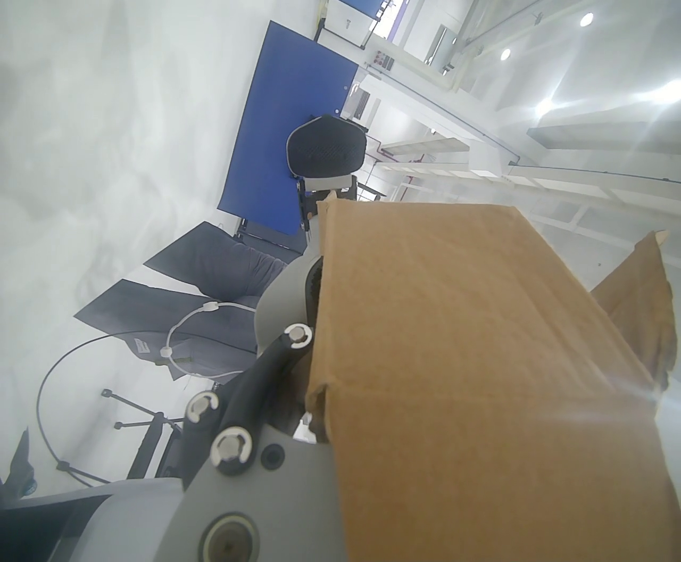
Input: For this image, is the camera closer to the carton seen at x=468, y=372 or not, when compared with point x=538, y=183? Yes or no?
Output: yes
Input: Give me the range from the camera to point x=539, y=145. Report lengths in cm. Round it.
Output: 508 centimeters
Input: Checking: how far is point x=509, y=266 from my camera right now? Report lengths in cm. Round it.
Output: 9 centimeters
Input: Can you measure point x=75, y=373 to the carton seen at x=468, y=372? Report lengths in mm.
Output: 2002 millimeters
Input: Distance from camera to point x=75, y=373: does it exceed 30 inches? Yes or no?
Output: yes
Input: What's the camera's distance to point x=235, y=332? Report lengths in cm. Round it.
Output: 70 centimeters
